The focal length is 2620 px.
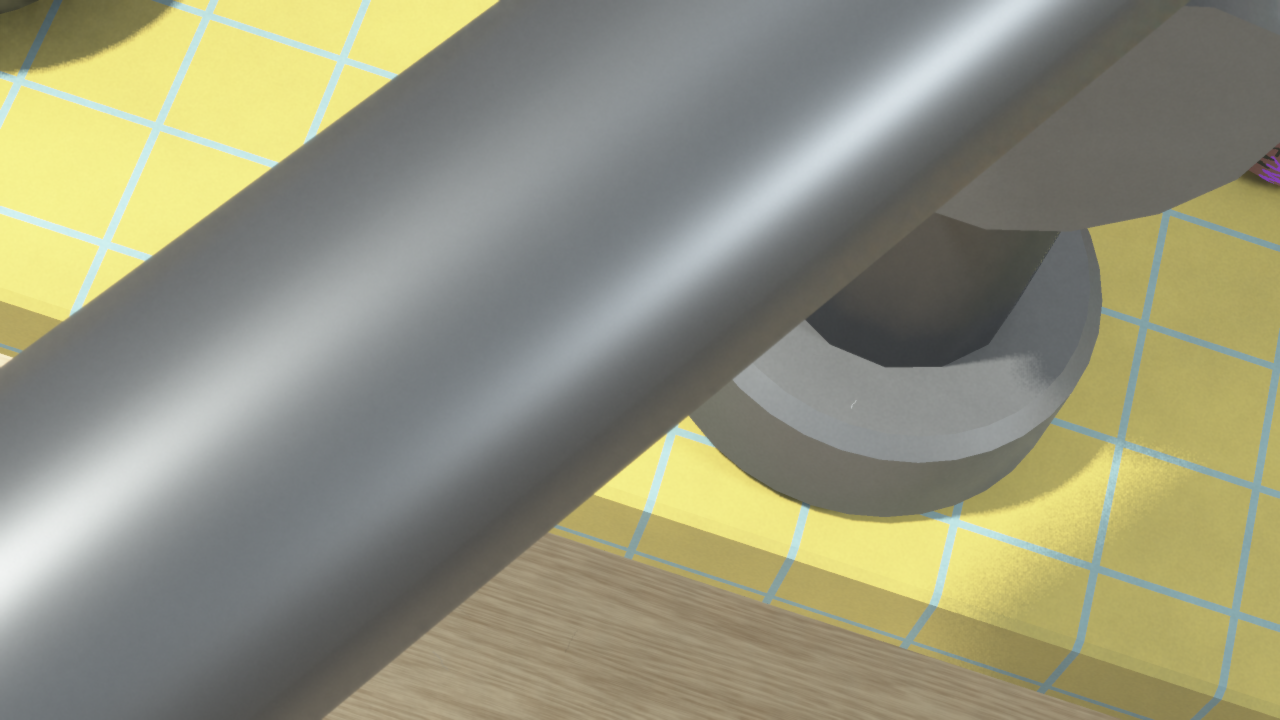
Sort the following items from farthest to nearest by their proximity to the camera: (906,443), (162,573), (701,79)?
(906,443) > (701,79) > (162,573)

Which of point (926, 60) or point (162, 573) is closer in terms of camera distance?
point (162, 573)

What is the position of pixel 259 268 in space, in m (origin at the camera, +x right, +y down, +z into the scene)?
(-0.042, -0.010, 0.287)

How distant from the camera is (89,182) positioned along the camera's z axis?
565 millimetres

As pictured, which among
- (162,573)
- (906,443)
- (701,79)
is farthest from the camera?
(906,443)

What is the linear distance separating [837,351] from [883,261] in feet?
0.12

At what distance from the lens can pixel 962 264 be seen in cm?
50.1

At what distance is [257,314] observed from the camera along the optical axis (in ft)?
0.93

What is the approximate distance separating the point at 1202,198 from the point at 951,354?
111mm

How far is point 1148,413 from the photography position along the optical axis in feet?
1.92

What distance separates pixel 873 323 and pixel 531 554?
2.329 feet

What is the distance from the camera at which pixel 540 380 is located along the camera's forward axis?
290 mm

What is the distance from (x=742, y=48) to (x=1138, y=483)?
0.30 m

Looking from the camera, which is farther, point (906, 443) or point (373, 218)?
point (906, 443)

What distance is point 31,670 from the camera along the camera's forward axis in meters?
0.27

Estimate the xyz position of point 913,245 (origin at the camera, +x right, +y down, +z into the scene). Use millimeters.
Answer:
(52, -22, 498)

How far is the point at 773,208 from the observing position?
0.990 ft

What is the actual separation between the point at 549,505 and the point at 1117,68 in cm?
16.3

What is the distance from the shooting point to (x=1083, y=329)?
1.804 feet

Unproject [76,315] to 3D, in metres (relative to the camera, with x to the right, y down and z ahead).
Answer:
(-0.064, -0.005, 0.295)

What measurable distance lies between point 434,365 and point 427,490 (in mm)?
14

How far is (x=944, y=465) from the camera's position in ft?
1.76

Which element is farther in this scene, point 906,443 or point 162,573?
point 906,443
